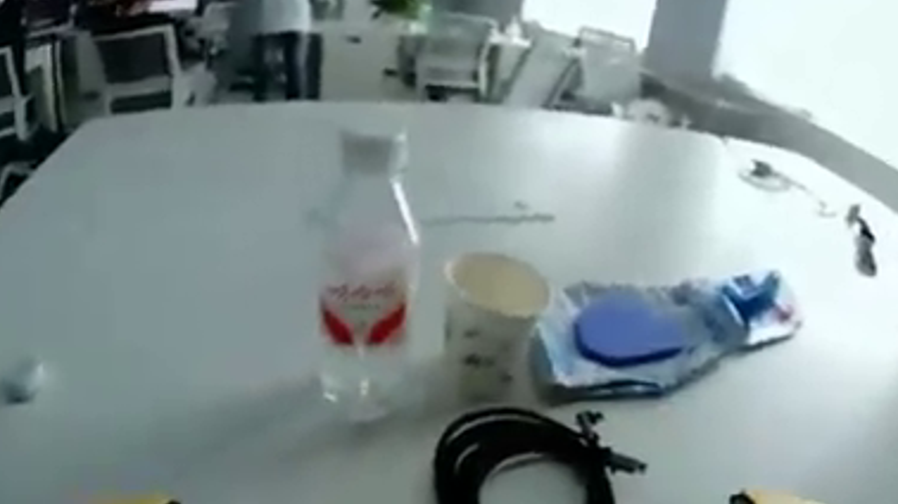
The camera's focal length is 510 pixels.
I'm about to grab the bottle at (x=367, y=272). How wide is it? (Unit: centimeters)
roughly 5.2 cm
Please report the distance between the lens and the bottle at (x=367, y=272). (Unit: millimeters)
roughly 251 mm
